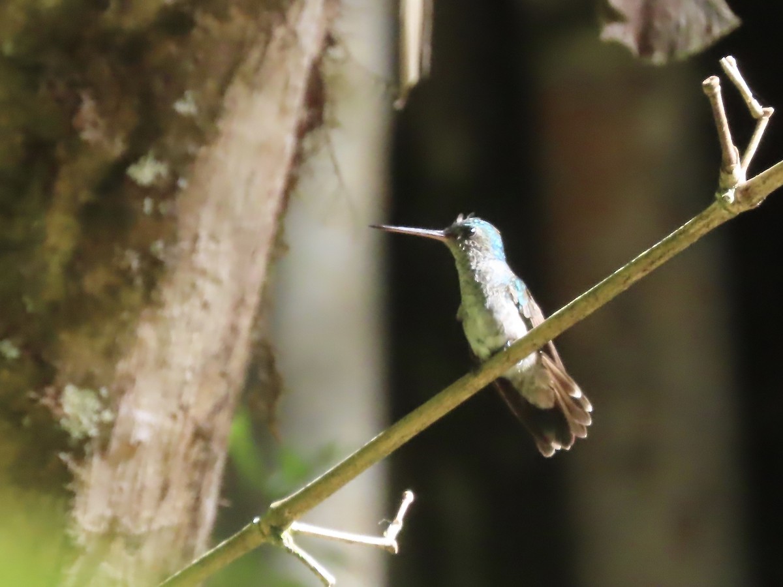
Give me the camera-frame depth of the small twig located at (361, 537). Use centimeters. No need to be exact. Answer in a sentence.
Judging by eye, the small twig located at (361, 537) is 28 cm from the camera.

